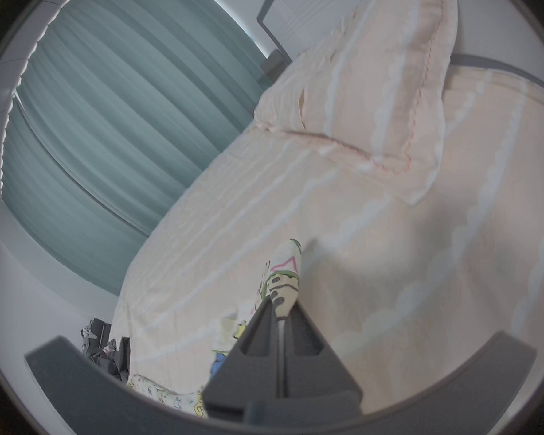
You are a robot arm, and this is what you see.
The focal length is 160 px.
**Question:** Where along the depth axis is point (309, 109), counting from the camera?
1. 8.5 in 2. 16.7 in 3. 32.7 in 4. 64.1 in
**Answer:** 1.

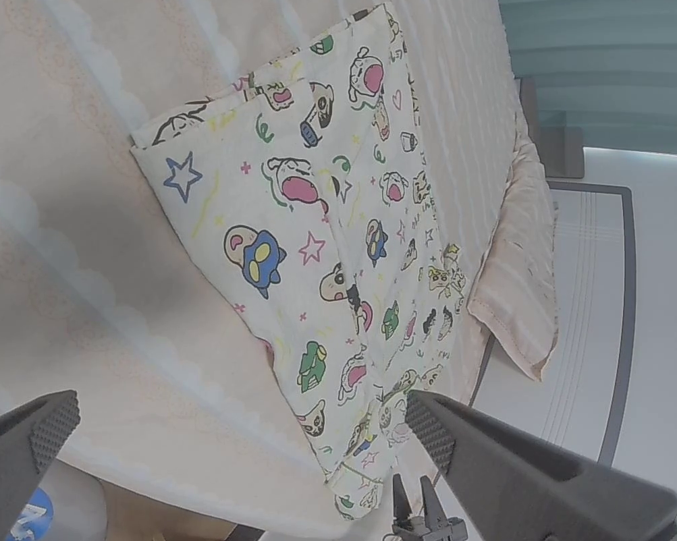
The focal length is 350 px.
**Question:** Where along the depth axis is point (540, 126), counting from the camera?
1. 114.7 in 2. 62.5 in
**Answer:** 2.

